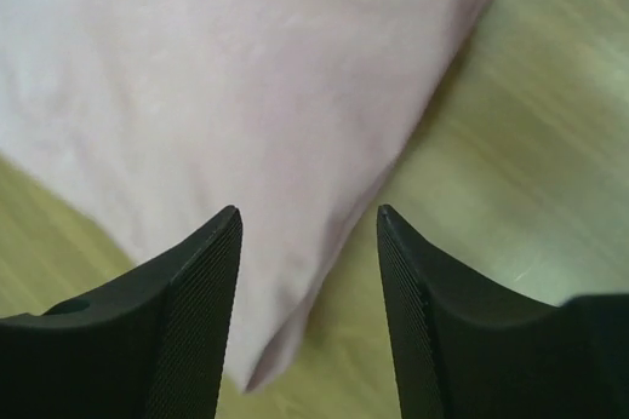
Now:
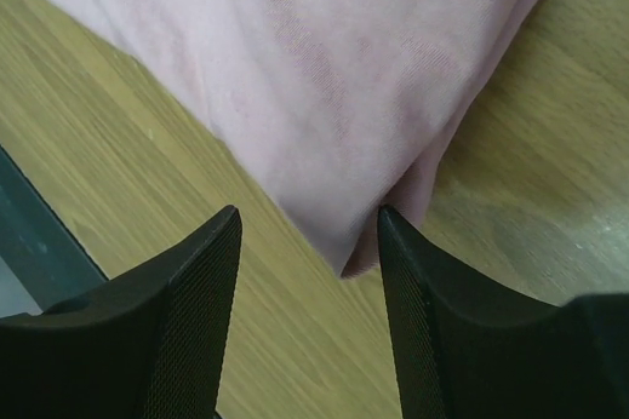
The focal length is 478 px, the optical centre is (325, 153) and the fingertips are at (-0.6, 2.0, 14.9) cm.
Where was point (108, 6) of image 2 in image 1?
[83, 192]
